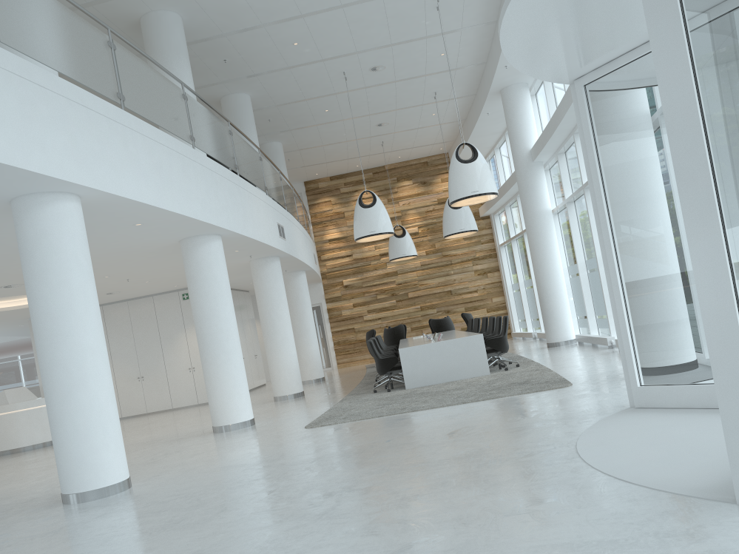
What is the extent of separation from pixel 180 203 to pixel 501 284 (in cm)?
1556

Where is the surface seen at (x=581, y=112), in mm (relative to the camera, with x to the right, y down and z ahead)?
(1984, -1529, 6239)

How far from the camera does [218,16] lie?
11.2 metres

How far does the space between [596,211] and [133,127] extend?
210 inches

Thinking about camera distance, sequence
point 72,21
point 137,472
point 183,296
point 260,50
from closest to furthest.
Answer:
point 72,21
point 137,472
point 260,50
point 183,296

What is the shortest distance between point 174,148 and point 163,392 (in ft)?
32.3

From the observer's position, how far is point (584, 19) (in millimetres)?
4941

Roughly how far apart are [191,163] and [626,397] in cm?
647

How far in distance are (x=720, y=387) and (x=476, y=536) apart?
1432mm

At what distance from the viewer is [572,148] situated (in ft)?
45.7

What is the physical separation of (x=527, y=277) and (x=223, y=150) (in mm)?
11863

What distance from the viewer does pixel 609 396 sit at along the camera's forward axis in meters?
7.00

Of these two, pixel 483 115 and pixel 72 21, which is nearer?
pixel 72 21

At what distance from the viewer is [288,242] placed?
47.6 ft

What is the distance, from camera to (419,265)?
2284 cm

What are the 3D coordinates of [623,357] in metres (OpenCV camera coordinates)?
(2.40, 0.76, 6.15)

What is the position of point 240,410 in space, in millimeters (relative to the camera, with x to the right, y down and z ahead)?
(-2030, 2088, 10178)

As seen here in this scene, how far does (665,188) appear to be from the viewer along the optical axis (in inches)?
222

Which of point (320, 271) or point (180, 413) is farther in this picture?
point (320, 271)

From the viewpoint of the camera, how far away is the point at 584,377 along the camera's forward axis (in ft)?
29.1

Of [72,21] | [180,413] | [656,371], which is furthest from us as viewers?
[180,413]

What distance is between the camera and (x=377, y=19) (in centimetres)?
1230

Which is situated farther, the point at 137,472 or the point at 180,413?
the point at 180,413
